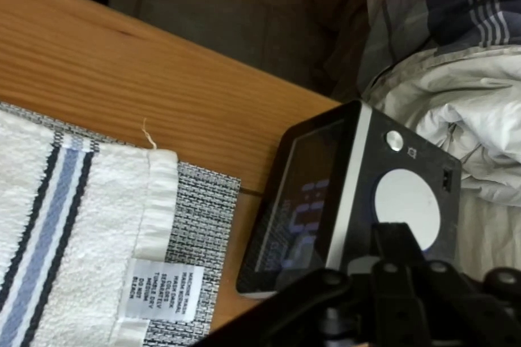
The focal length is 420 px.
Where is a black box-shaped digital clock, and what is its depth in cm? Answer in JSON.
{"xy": [360, 175], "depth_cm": 18.4}
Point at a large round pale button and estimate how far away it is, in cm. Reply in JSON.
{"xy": [405, 200], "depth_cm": 19.0}
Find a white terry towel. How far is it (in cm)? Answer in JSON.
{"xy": [63, 197], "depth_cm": 17.8}
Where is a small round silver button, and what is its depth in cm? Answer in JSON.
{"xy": [395, 142], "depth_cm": 19.9}
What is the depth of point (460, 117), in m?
0.464
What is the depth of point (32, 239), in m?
0.168
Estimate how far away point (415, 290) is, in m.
0.125
